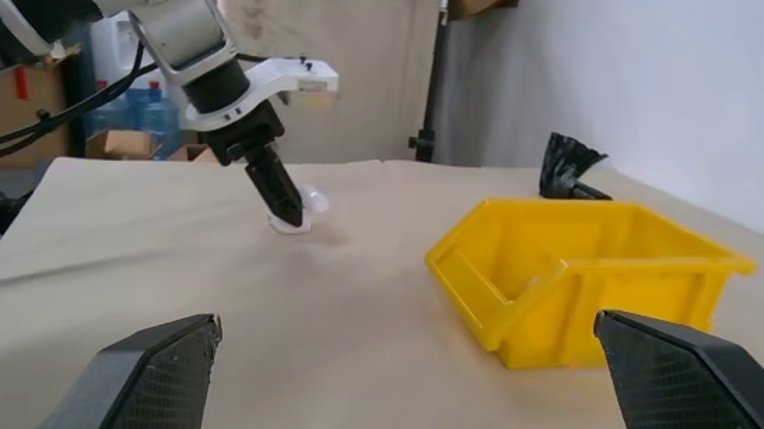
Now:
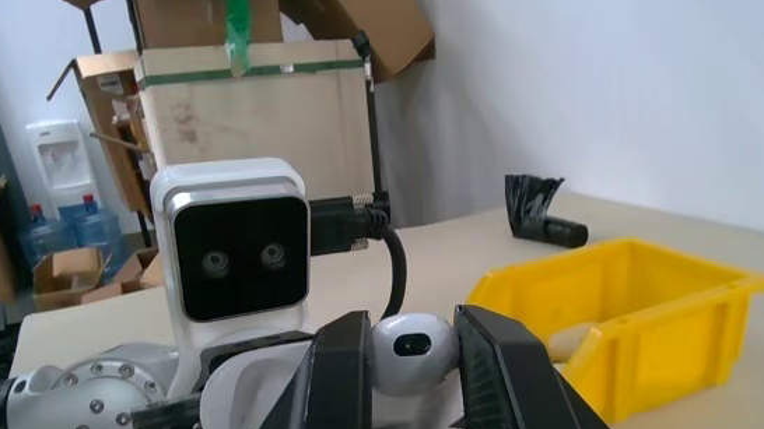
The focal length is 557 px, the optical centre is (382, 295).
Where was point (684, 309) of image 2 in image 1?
[657, 267]
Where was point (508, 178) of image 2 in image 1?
[554, 135]
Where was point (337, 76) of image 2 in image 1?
[413, 2]
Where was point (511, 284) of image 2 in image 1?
[505, 215]
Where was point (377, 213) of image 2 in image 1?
moved
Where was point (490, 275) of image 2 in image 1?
[486, 201]
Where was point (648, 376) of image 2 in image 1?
hidden
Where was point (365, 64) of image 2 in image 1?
out of view
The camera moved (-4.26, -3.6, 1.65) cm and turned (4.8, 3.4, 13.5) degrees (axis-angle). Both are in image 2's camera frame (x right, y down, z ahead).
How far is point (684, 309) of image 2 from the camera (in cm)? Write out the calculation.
Same point in image 1: (657, 267)
Lens distortion: small
Without the rotation = (657, 267) rotated by (-4.8, -3.4, -13.5) degrees = (608, 256)
Shift in x = 608 - 684 = -76 px
Pixels from centre = 608 - 382 = 226 px
Depth = (focal length * move right - pixels from centre * move ahead) / shift = (557 * (-4.26) - 226 * 1.65) / (-76) = (-2372.82 - 372.9) / (-76) = -2745.72 / (-76) = 36.1 cm
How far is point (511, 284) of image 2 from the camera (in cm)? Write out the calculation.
Same point in image 1: (505, 215)
Lens distortion: small
Without the rotation = (505, 215) rotated by (-4.8, -3.4, -13.5) degrees = (454, 240)
Shift in x = 454 - 511 = -57 px
Pixels from centre = 454 - 382 = 72 px
Depth = (focal length * move right - pixels from centre * move ahead) / shift = (557 * (-4.26) - 72 * 1.65) / (-57) = (-2372.82 - 118.8) / (-57) = -2491.62 / (-57) = 43.7 cm
